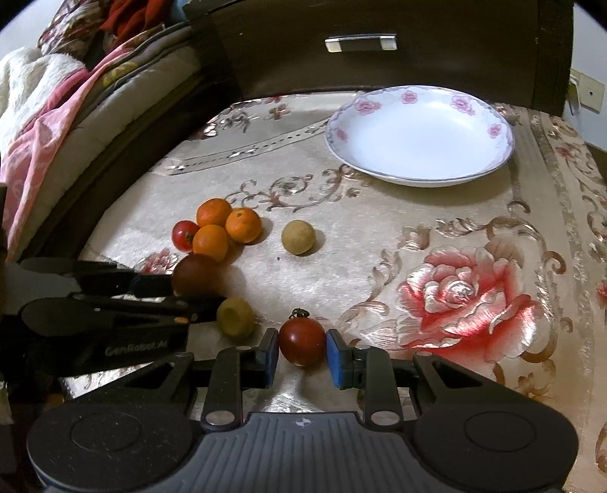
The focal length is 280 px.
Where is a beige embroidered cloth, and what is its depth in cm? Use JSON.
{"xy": [485, 272], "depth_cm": 16.1}
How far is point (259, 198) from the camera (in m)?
0.267
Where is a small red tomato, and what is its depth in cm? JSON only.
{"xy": [184, 231], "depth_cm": 23.3}
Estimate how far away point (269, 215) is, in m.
0.249
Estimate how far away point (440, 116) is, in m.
0.250
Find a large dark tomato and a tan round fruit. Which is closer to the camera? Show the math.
Large dark tomato: pixel (302, 339), depth ≈ 13.6 cm
Tan round fruit: pixel (298, 237), depth ≈ 20.4 cm
Depths: 13.6 < 20.4
Closer to the camera: large dark tomato
